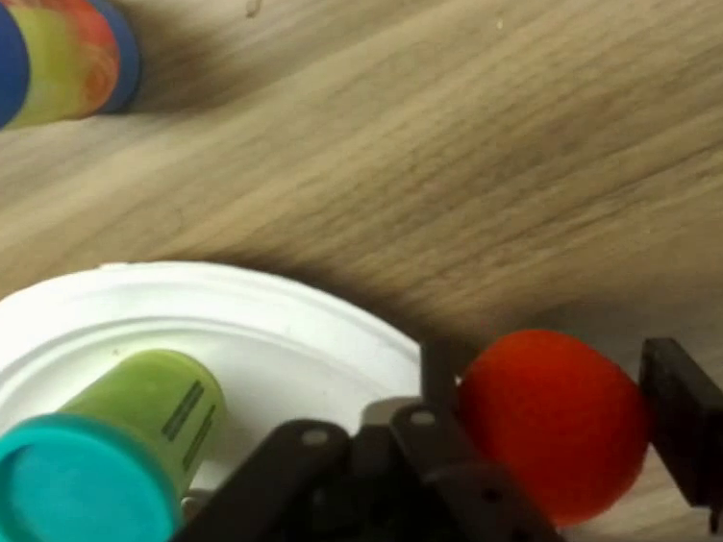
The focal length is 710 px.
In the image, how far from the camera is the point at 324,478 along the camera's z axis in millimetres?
109

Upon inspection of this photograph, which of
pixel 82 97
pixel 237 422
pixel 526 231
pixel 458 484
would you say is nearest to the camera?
pixel 458 484

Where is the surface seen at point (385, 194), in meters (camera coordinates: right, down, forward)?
(0.007, -0.021, 0.197)

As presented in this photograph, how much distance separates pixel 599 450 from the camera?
143mm

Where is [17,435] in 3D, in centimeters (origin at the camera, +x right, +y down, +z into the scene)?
(-8.0, 3.9, 17.1)

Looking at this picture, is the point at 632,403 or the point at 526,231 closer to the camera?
the point at 632,403

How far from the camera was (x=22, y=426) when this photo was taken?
173 millimetres

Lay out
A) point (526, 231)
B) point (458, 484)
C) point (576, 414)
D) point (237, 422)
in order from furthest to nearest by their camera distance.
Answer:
point (237, 422)
point (526, 231)
point (576, 414)
point (458, 484)

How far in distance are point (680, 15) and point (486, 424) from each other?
111mm

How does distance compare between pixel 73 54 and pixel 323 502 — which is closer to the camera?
pixel 323 502

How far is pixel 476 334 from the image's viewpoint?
0.20 meters

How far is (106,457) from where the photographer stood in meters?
0.17

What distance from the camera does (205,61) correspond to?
0.19m

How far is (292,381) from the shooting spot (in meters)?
0.22

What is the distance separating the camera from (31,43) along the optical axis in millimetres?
149

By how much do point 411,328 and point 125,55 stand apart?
10.6 cm

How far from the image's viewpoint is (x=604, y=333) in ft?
0.65

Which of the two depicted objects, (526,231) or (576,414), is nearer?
(576,414)

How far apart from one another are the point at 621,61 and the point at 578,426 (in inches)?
3.68

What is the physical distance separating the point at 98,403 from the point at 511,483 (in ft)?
0.41

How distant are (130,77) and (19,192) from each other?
5.4 centimetres

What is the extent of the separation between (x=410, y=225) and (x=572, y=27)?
6.7cm

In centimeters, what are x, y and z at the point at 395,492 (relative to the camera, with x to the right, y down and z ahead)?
(0.6, 3.7, 11.6)
